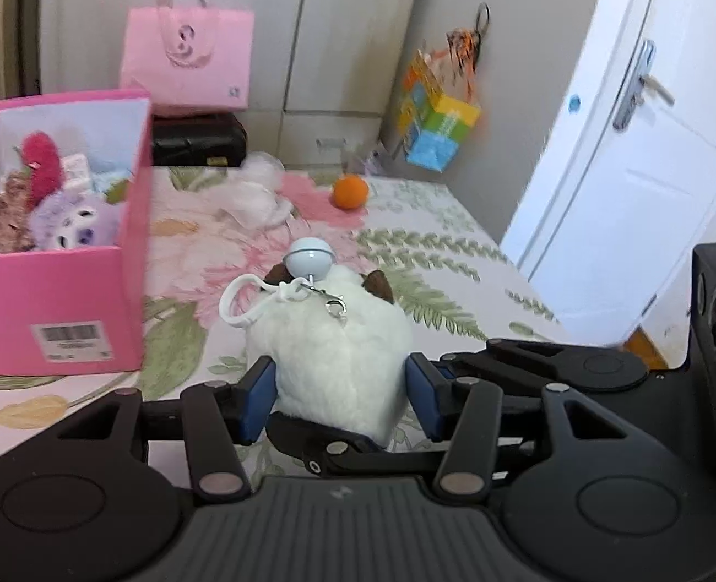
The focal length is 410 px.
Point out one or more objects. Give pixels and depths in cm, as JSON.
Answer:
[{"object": "orange ball", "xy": [350, 192], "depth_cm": 46.4}, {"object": "pale blue bell", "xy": [308, 259], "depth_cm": 15.9}, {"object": "floral bedspread", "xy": [444, 281], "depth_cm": 42.4}, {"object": "pink box", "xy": [19, 304], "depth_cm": 17.5}]

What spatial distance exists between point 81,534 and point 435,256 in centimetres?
43.6

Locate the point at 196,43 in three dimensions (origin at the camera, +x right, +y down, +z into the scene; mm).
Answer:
(-371, -574, 776)

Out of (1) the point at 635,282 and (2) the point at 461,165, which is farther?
(1) the point at 635,282

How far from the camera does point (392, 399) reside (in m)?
0.14

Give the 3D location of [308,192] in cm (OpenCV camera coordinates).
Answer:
(-6.1, -12.0, 49.0)

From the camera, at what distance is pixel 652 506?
48mm

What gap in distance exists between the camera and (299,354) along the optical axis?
143 millimetres

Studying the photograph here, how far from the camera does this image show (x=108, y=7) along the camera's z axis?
2.217ft

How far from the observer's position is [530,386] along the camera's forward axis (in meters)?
0.15

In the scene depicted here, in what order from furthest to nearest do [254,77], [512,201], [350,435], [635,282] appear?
[635,282], [254,77], [512,201], [350,435]

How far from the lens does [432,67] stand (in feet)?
2.86

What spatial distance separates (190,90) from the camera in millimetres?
811

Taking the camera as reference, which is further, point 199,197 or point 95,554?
point 199,197

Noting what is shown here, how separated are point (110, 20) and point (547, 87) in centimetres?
101.3

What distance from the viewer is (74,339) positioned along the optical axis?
0.21m

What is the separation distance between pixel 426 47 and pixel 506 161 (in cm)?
48.8

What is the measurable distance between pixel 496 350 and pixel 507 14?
0.88m
